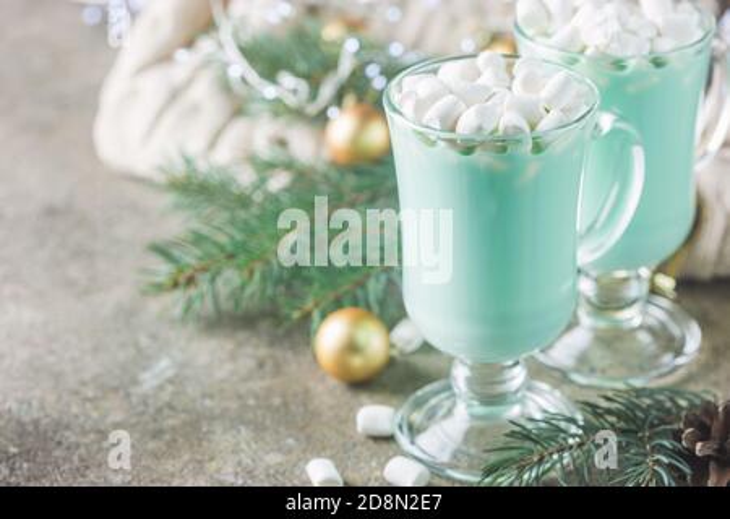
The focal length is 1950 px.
further back: the mug foot at <626, 347> or the mint green hot chocolate at <493, 242>: the mug foot
the pile of marshmallows at <493, 96> z-depth: 668 mm
the white marshmallow at <458, 72> depth value: 685 mm
sensor-to-point <430, 8> distance: 942 mm
estimated depth of the gold ornament ball at <352, 346>: 762 mm
